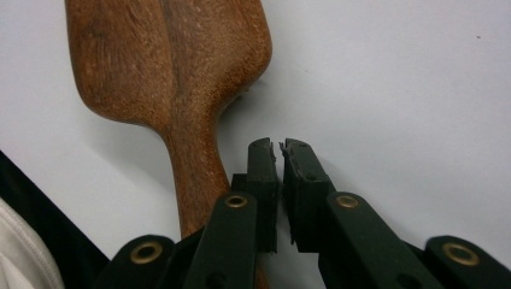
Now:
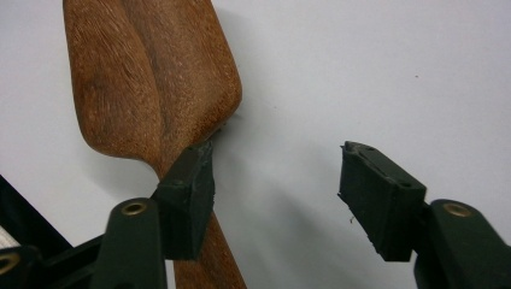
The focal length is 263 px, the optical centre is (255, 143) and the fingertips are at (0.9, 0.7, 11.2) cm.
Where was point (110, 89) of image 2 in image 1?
[111, 38]
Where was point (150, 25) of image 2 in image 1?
out of view
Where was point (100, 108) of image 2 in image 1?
[99, 61]
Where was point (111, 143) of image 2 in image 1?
[112, 104]
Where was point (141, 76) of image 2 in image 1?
[150, 22]
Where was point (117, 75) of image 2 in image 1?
[120, 20]
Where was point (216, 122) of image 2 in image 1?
[240, 85]
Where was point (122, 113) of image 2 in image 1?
[125, 68]
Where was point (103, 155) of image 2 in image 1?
[102, 118]
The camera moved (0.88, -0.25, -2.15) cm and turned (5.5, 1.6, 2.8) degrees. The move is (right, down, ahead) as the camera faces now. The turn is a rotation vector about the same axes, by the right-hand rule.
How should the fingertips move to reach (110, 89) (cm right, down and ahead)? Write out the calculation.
Match in image 1: (111, 38)
Lens distortion: small
With the camera's turn undone = (111, 38) rotated by (-5.5, -1.6, -2.8) degrees = (102, 72)
Shift in y = 72 - 89 = -17 px
Pixels from centre = 72 - 143 = -71 px
Depth = (focal length * move down - pixels from centre * move ahead) / shift = (263 * (-0.25) - (-71) * (-2.15)) / (-17) = (-65.75 - 152.65) / (-17) = -218.4 / (-17) = 12.8 cm
Right of the camera = (x - centre x) * depth / focal length = (110 - 255) * 12.8 / 263 = -7.1 cm
Down from the camera = (y - centre y) * depth / focal length = (89 - 143) * 12.8 / 263 = -2.6 cm
Offset = (right, down, depth) - fingertips = (-7.1, -2.6, 12.8) - (0.9, 0.7, 11.2) = (-8.0, -3.3, 1.6) cm
Between the fingers? no
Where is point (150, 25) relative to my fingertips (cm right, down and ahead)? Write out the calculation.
Match in image 1: out of view, so can't triangulate
Depth ~ 13.1 cm
Right of the camera = (x - centre x) * depth / focal length = (150 - 255) * 13.1 / 263 = -5.2 cm
Down from the camera = (y - centre y) * depth / focal length = (25 - 143) * 13.1 / 263 = -5.9 cm
Offset = (right, down, depth) - fingertips = (-5.2, -5.9, 13.1) - (0.9, 0.7, 11.2) = (-6.1, -6.6, 1.9) cm
Between the fingers? no
